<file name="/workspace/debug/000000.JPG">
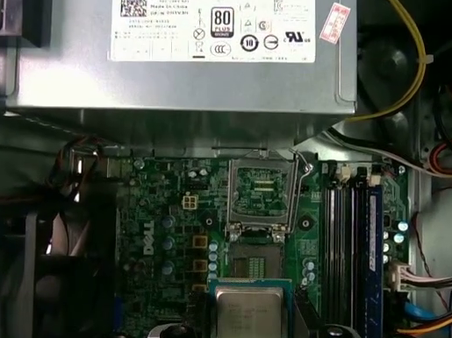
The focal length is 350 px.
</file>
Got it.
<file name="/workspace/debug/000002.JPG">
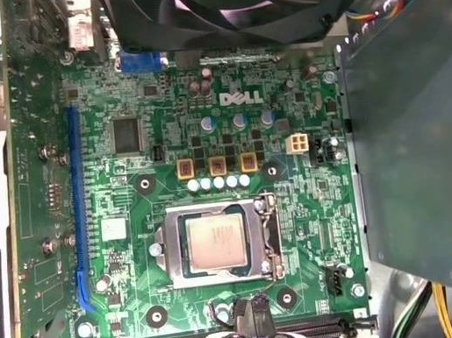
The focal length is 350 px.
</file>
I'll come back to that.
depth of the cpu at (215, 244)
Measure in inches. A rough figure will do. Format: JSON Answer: {"estimate_in": 8}
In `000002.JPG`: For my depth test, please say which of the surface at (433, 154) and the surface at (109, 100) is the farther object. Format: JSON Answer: {"estimate": "surface at (109, 100)"}
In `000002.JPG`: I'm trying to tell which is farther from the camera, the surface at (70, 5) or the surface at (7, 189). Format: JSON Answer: {"estimate": "surface at (70, 5)"}
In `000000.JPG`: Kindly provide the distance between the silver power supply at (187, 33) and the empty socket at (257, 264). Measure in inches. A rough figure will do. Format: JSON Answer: {"estimate_in": 7}
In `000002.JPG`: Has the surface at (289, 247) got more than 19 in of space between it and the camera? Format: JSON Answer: {"estimate": false}
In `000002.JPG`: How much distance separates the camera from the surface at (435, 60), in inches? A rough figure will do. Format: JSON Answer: {"estimate_in": 6}
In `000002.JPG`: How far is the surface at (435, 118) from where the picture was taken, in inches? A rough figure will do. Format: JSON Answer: {"estimate_in": 6}
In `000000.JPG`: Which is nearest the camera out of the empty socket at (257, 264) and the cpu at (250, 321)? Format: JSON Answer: {"estimate": "cpu"}
